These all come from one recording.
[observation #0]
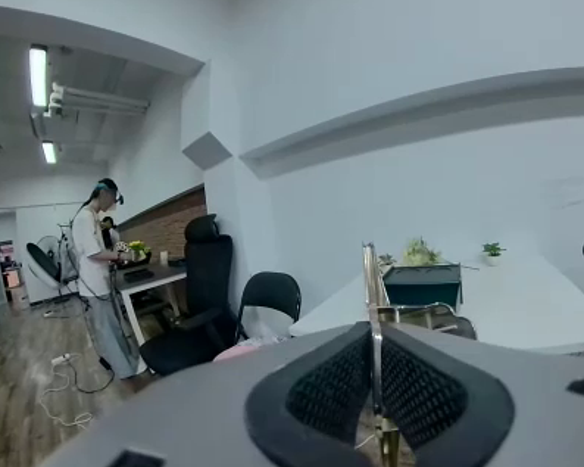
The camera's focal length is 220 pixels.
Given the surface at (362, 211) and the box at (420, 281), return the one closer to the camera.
the box at (420, 281)

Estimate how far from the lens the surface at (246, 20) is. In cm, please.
124.7 centimeters

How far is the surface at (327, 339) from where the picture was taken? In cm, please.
9.8 centimeters

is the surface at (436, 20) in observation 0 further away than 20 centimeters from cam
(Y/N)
Y

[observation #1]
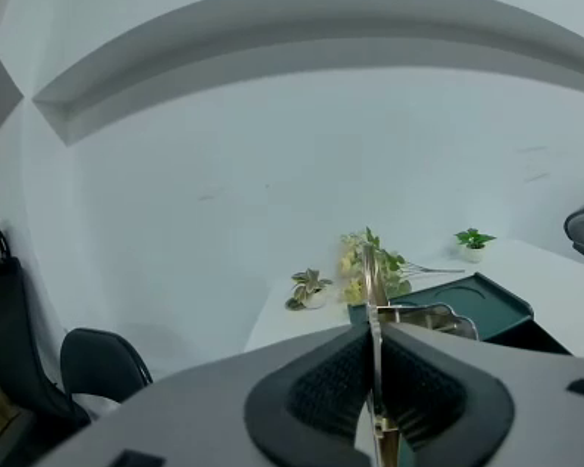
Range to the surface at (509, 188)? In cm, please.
46.7 centimeters

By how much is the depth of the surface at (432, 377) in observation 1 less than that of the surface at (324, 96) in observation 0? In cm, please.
86.0 centimeters

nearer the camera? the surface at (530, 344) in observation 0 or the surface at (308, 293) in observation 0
the surface at (530, 344) in observation 0

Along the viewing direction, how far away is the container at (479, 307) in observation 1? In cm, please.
24.0 centimeters

